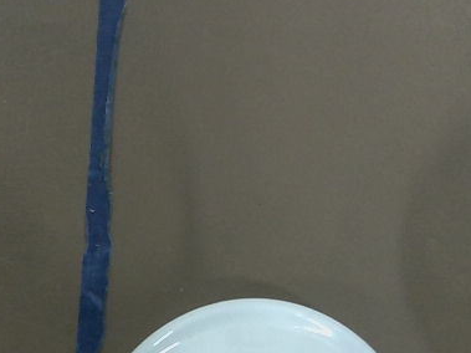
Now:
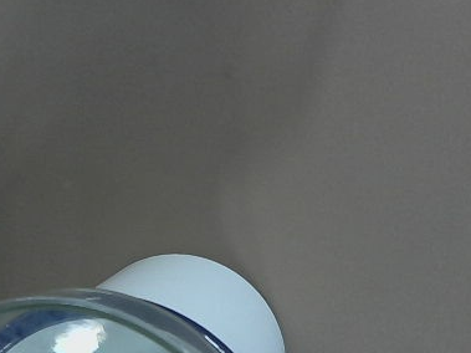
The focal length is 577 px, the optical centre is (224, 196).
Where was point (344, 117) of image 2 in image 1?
out of view
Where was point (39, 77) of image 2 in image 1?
[422, 63]
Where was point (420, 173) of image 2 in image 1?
out of view
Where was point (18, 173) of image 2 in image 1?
[422, 189]
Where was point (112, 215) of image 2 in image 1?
out of view
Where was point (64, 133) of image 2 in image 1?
out of view
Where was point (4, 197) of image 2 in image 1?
[411, 226]
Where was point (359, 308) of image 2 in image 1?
out of view
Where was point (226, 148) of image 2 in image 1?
out of view
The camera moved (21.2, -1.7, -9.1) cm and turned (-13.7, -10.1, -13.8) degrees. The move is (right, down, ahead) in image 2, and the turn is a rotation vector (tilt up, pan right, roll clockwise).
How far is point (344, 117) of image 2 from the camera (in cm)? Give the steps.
In image 1: out of view, so can't triangulate
Estimated depth ≈ 25.3 cm
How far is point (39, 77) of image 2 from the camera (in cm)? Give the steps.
In image 1: (422, 63)
Lens distortion: small
Without the rotation = (422, 63) rotated by (13.7, 10.1, 13.8) degrees = (617, -37)
Disparity in x = 617 - 39 = 578 px
Pixels from centre = 617 - 224 = 393 px
Depth = (focal length × move right - pixels from centre × move ahead) / disparity = (577 × 21.2 - 393 × (-9.1)) / 578 = (12232.4 - (-3576.3)) / 578 = 15808.7 / 578 = 27.4 cm
